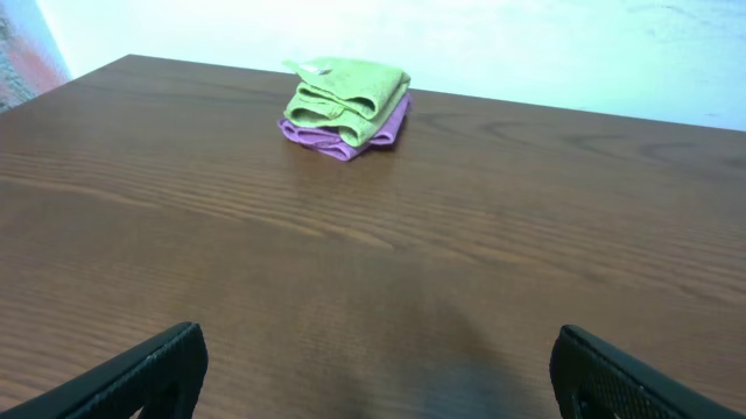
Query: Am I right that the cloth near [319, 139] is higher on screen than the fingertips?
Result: yes
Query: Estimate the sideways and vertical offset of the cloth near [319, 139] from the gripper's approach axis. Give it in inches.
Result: 2.5 inches to the left, 1.7 inches down
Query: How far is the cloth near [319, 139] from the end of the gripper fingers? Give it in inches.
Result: 14.1 inches
